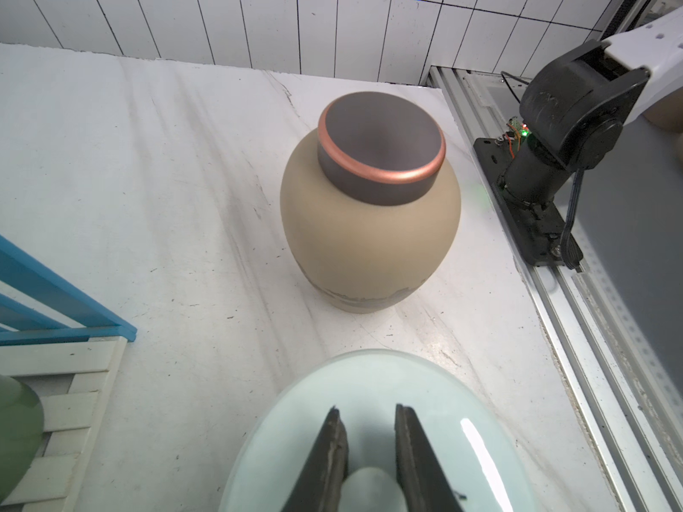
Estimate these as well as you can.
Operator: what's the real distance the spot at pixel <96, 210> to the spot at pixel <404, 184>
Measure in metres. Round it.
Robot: 0.29 metres
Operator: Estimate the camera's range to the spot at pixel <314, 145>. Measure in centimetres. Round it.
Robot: 17 centimetres
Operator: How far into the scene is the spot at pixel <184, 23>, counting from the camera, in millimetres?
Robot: 446 millimetres
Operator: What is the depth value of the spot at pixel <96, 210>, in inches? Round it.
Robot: 11 inches
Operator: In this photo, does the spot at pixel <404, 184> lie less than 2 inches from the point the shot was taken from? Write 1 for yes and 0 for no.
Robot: 0
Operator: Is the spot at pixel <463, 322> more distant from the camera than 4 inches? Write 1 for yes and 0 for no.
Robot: 1
